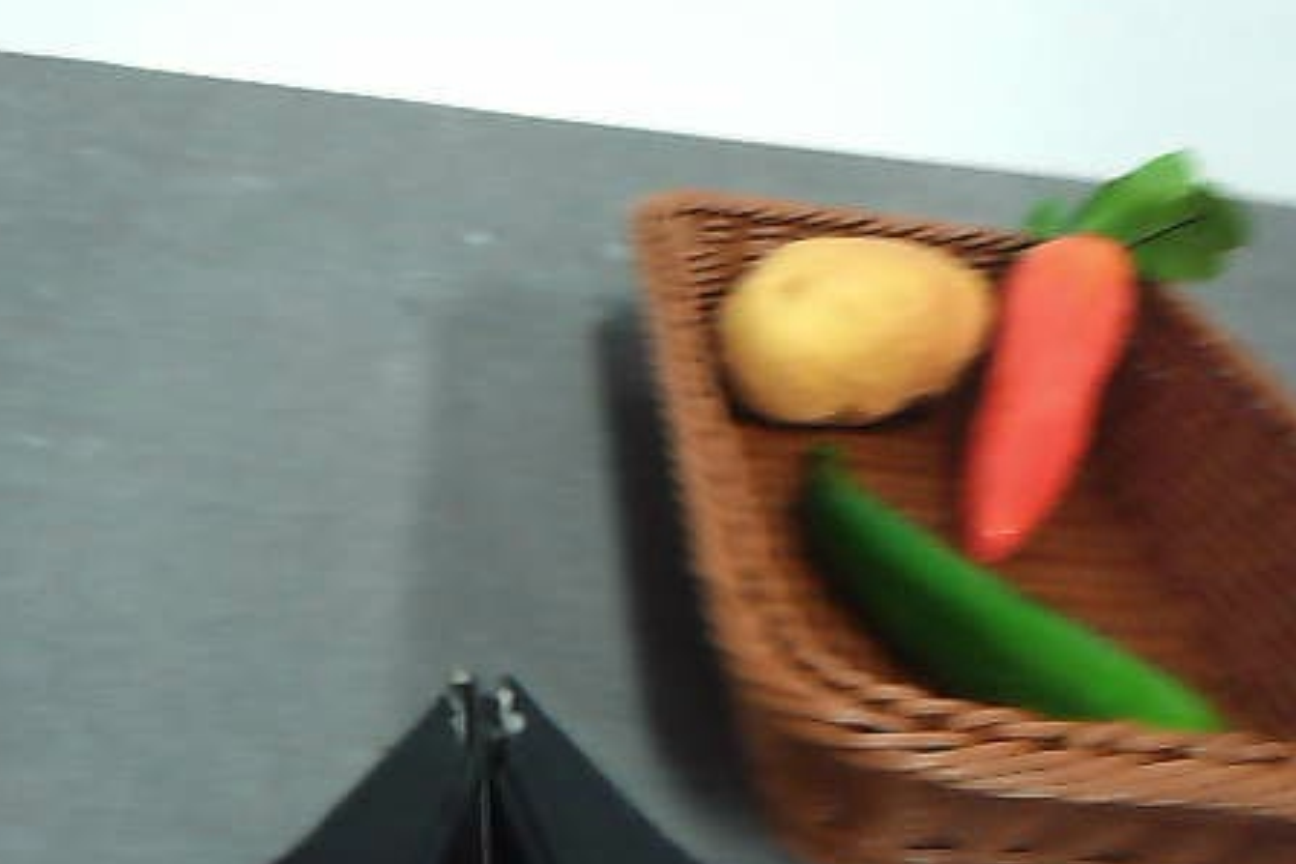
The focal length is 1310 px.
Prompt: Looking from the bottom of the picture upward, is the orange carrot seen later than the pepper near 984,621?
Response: Yes.

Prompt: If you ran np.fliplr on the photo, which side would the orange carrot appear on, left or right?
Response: Left.

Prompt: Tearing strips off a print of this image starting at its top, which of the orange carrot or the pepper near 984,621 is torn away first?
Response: The orange carrot.

